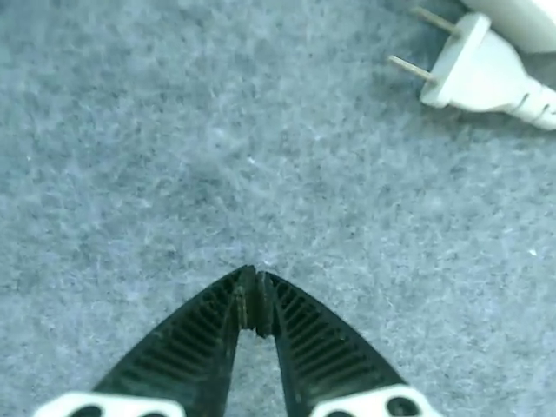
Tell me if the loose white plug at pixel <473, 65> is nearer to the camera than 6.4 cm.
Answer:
No.
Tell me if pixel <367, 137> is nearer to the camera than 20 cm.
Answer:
Yes.
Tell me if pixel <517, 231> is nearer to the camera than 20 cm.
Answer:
Yes.
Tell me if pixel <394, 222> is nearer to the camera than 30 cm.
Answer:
Yes.
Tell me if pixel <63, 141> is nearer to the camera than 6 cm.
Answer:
No.
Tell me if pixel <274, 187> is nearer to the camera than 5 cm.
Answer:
No.
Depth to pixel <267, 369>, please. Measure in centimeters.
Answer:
About 13.7 cm from the camera.
